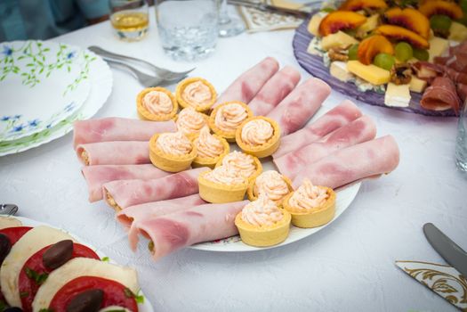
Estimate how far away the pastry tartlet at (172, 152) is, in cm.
45.8
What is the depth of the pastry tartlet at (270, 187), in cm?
42.3
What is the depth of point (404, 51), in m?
0.610
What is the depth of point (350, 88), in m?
0.600
